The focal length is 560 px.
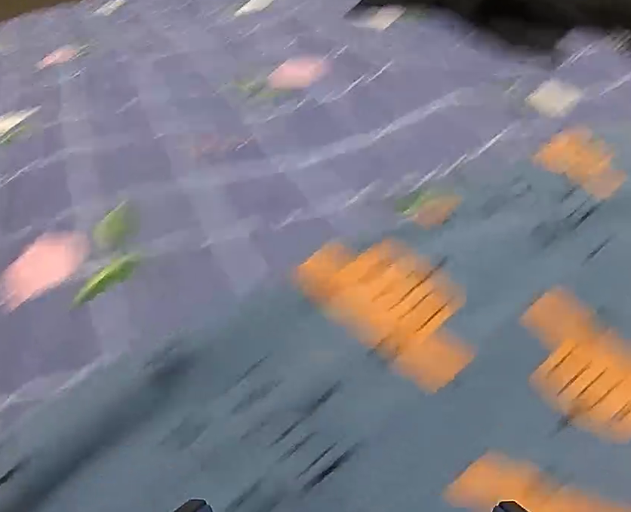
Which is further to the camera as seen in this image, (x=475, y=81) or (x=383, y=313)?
(x=475, y=81)

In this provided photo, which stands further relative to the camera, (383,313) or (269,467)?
(383,313)

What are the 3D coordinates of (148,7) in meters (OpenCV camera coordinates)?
(-0.228, -0.350, 0.702)

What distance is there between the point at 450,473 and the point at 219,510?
3.06 inches

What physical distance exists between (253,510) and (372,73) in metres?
0.370

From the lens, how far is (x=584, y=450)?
0.592 ft

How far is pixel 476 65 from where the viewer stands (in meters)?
0.471

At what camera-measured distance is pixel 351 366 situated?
0.213 m

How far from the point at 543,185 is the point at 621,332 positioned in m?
0.115

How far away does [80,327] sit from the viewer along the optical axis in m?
0.223

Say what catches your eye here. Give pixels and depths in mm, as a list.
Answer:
- blue pants [346, 444]: 184 mm

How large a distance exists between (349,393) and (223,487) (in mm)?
59

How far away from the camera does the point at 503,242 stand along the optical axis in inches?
10.82

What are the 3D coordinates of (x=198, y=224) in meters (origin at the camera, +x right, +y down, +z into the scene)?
(-0.059, -0.017, 0.285)

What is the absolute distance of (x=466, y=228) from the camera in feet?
0.935

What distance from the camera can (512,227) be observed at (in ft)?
0.931

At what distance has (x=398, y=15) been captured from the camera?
0.607 meters

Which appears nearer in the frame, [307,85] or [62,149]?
[62,149]
